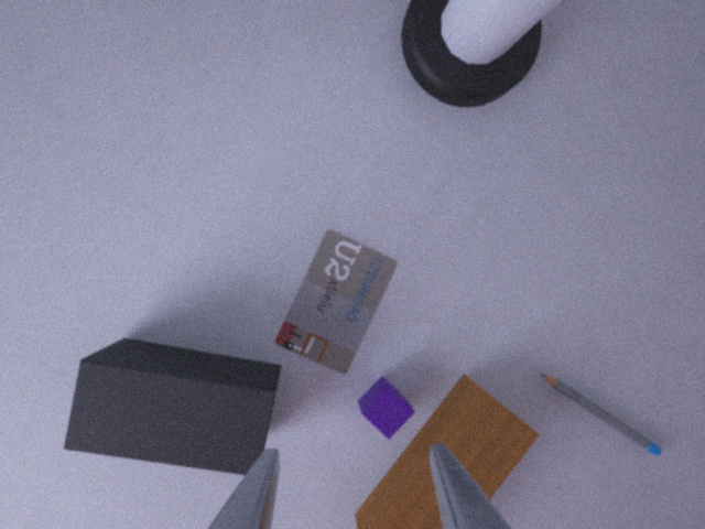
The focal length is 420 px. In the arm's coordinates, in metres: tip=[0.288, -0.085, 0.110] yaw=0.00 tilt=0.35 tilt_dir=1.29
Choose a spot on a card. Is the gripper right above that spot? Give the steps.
Card: pixel (336, 302)
Where the gripper would land: (331, 349)
Error right in the image ≈ 0.005 m
Error up in the image ≈ 0.032 m
Image right, in the arm's axes = (cos(yaw), sin(yaw)) = (cos(0.00), sin(0.00)) = (1.000, 0.000)
Image up, in the arm's axes = (-sin(yaw), cos(yaw)) = (0.000, 1.000)
Move = error right × image right + error up × image up = 0.005 × (1.000, 0.000) + 0.032 × (0.000, 1.000) = (0.005, 0.032) m
New position = tip + move = (0.288, -0.085) + (0.005, 0.032) = (0.293, -0.053) m
Length of the move = √(0.005² + 0.032²) = 0.032 m
Lined up (within 0.02 m)? 0.032 ≥ 0.02, so no
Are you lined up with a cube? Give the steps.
Cube: pixel (386, 407)
Where the gripper would land: (331, 349)
Error right in the image ≈ 0.033 m
Error up in the image ≈ -0.033 m
Image right, in the arm's axes = (cos(yaw), sin(yaw)) = (cos(0.00), sin(0.00)) = (1.000, 0.000)
Image up, in the arm's axes = (-sin(yaw), cos(yaw)) = (0.000, 1.000)
Move = error right × image right + error up × image up = 0.033 × (1.000, 0.000) + (-0.033) × (0.000, 1.000) = (0.033, -0.033) m
New position = tip + move = (0.288, -0.085) + (0.033, -0.033) = (0.321, -0.118) m
Length of the move = √(0.033² + (-0.033)²) = 0.047 m
Lined up (within 0.02 m)? 0.047 ≥ 0.02, so no
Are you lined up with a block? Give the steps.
Block: pixel (172, 406)
Where the gripper would land: (331, 349)
Error right in the image ≈ -0.088 m
Error up in the image ≈ -0.012 m
Image right, in the arm's axes = (cos(yaw), sin(yaw)) = (cos(0.00), sin(0.00)) = (1.000, 0.000)
Image up, in the arm's axes = (-sin(yaw), cos(yaw)) = (0.000, 1.000)
Move = error right × image right + error up × image up = -0.088 × (1.000, 0.000) + (-0.012) × (0.000, 1.000) = (-0.088, -0.012) m
New position = tip + move = (0.288, -0.085) + (-0.088, -0.012) = (0.200, -0.097) m
Length of the move = √((-0.088)² + (-0.012)²) = 0.089 m
Lined up (within 0.02 m)? 0.089 ≥ 0.02, so no
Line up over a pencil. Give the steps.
Pencil: pixel (604, 416)
Where the gripper would land: (331, 349)
Error right in the image ≈ 0.195 m
Error up in the image ≈ -0.058 m
Image right, in the arm's axes = (cos(yaw), sin(yaw)) = (cos(0.00), sin(0.00)) = (1.000, 0.000)
Image up, in the arm's axes = (-sin(yaw), cos(yaw)) = (0.000, 1.000)
Move = error right × image right + error up × image up = 0.195 × (1.000, 0.000) + (-0.058) × (0.000, 1.000) = (0.195, -0.058) m
New position = tip + move = (0.288, -0.085) + (0.195, -0.058) = (0.483, -0.143) m
Length of the move = √(0.195² + (-0.058)²) = 0.203 m
Lined up to begin with (within 0.02 m)? 0.203 ≥ 0.02, so no
